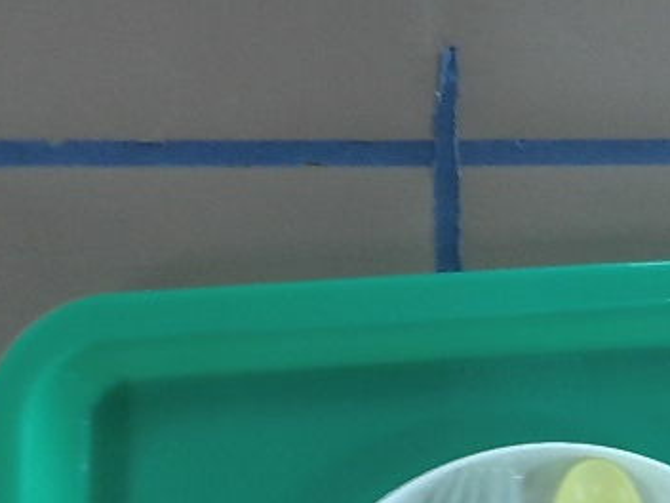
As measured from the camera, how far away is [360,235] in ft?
1.00

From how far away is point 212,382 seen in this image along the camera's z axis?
0.945 feet

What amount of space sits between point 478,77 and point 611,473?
0.14m

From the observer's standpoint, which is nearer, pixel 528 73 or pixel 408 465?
pixel 408 465

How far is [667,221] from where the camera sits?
1.017ft

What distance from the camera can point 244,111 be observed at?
0.31m

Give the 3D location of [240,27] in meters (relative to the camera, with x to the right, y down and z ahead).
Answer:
(-0.033, -0.080, 0.318)

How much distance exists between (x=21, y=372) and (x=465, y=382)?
0.14 meters

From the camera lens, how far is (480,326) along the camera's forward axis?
0.28 metres

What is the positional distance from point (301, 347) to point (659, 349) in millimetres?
123

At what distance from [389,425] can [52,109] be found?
0.16m

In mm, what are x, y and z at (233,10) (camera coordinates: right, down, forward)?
(-36, -86, 319)

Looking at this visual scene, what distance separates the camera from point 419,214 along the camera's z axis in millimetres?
307

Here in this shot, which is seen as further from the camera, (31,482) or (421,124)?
(421,124)

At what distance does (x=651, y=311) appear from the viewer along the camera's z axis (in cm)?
27.5

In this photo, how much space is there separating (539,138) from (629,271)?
66 mm

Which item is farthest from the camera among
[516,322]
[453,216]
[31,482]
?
[453,216]

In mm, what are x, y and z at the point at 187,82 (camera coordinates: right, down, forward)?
(-52, -59, 313)

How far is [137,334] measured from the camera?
10.26 inches

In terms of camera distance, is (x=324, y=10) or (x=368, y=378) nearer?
(x=368, y=378)

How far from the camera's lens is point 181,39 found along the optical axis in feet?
1.04

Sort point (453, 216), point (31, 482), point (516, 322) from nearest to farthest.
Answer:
1. point (31, 482)
2. point (516, 322)
3. point (453, 216)

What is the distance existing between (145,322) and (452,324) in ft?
0.30
